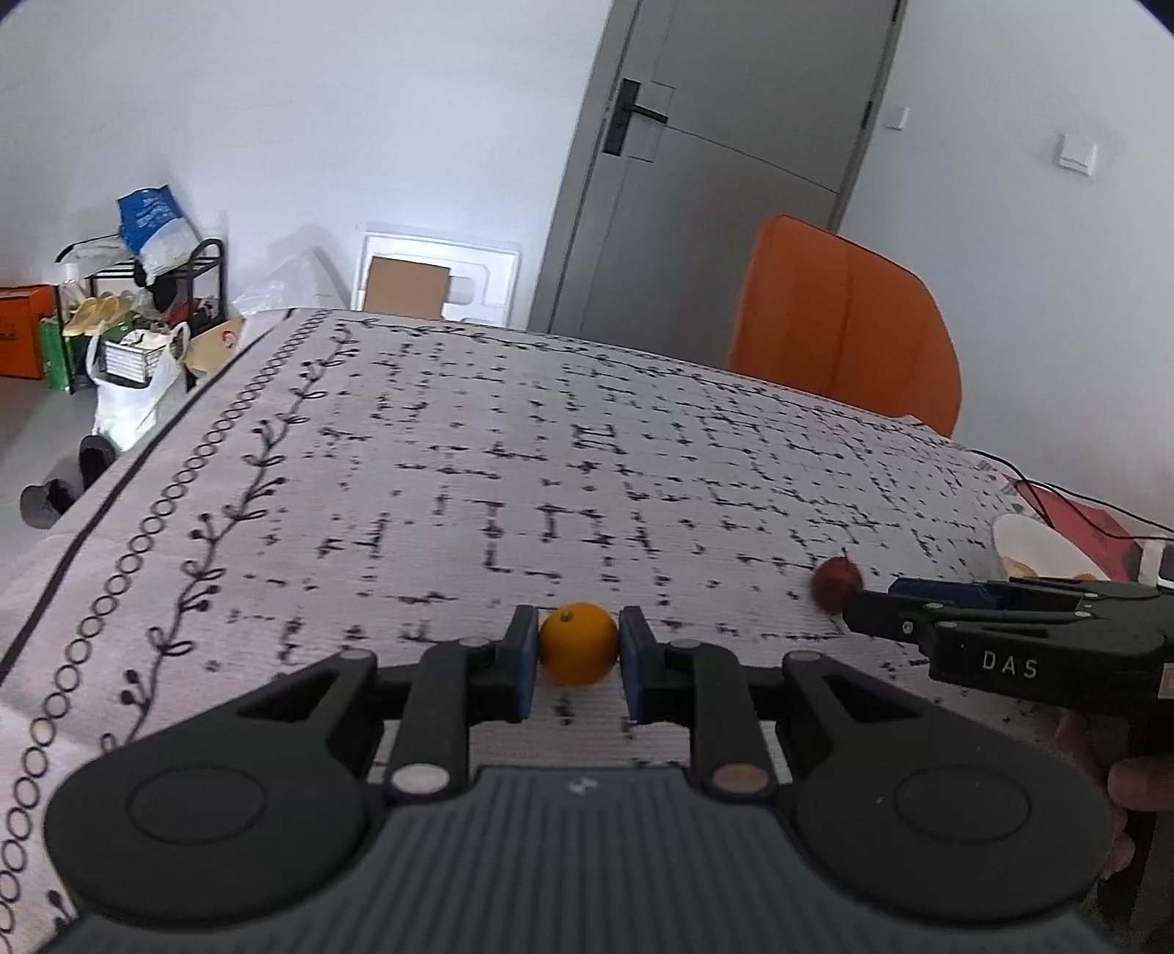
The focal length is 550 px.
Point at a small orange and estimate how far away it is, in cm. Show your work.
Pixel: (577, 637)
Opposite edges: (578, 602), (578, 685)
Span in the image = 685 − 602 = 83 px
Actual span ≈ 2.1 cm
Depth = focal length × actual span ÷ span in the image = 550 × 2.1 ÷ 83 = 13.9 cm
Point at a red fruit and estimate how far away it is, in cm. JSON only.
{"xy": [837, 577], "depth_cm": 22.5}
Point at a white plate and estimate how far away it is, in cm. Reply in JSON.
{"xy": [1029, 541], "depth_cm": 29.6}
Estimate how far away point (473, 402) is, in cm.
30.0
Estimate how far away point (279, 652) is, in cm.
14.5
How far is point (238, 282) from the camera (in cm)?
138.1
